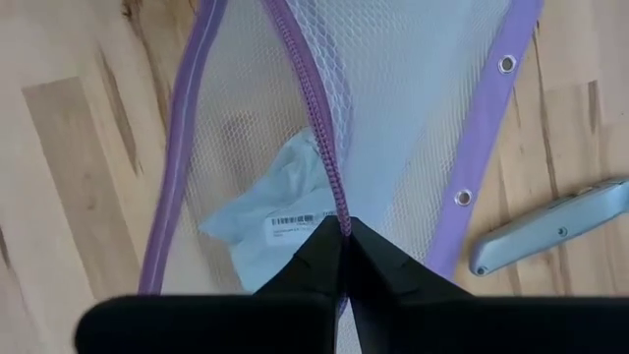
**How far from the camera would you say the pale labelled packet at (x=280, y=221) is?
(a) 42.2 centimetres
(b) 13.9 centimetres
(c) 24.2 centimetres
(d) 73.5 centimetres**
(c) 24.2 centimetres

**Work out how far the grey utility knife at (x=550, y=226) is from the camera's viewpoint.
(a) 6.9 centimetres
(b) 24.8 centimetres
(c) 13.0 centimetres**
(b) 24.8 centimetres

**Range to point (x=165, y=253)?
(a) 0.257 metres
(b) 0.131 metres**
(a) 0.257 metres

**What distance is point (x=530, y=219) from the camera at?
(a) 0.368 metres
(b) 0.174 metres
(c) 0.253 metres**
(c) 0.253 metres

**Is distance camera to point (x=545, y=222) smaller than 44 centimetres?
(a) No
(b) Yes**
(b) Yes

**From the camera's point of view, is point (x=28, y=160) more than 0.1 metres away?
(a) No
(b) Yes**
(b) Yes

